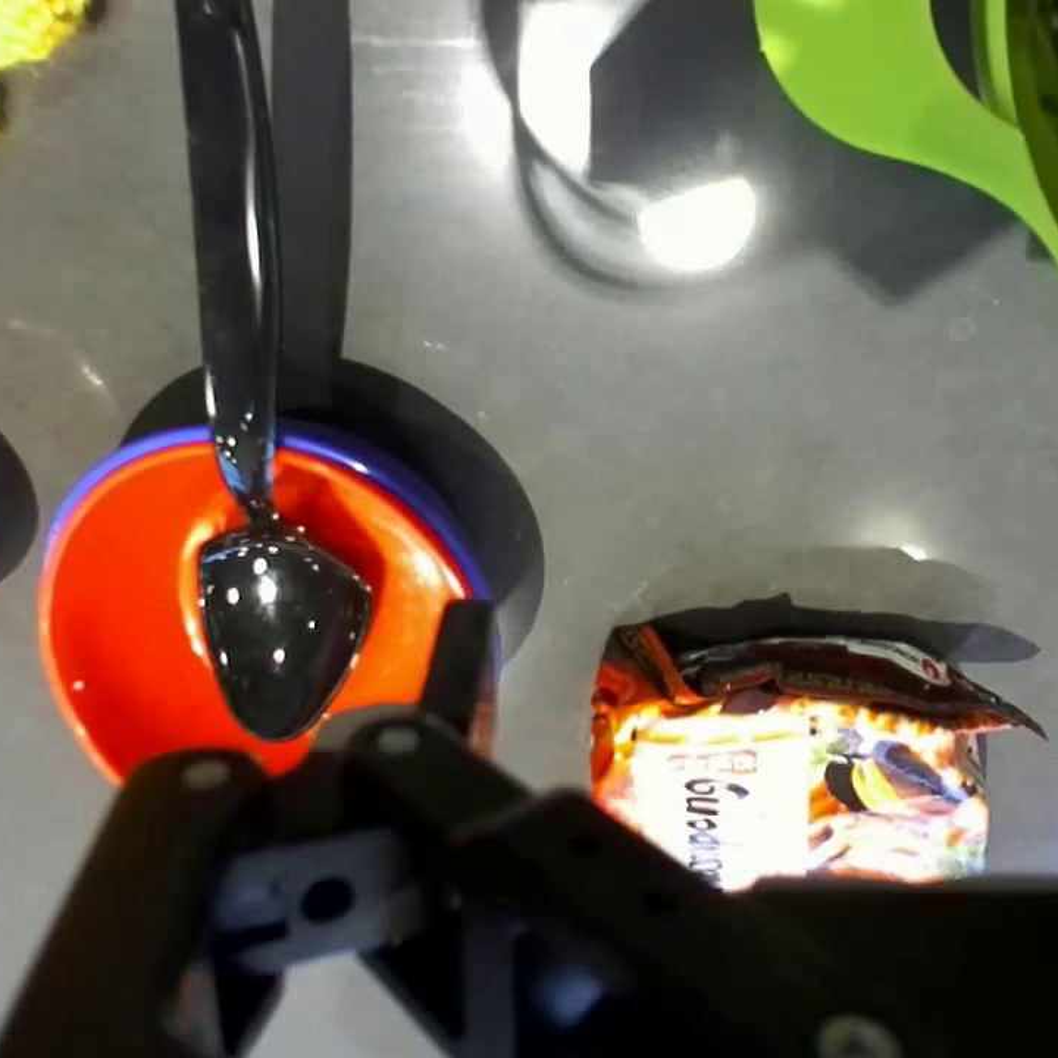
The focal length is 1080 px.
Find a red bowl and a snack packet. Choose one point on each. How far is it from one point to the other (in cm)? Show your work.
Red bowl: pixel (116, 607), depth ≈ 33.6 cm
Snack packet: pixel (783, 744), depth ≈ 32.6 cm
Offset in the image plane ≈ 21.0 cm
Depth offset = 33.6 − 32.6 = 1.0 cm
Straight-line distance = √(offset in the image plane² + depth offset²) = √(21.0² + 1.0²) = 21.0 cm
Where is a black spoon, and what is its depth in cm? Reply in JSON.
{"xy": [287, 604], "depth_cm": 32.1}
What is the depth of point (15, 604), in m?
0.379
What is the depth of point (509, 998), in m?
0.097
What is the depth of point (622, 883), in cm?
8.6
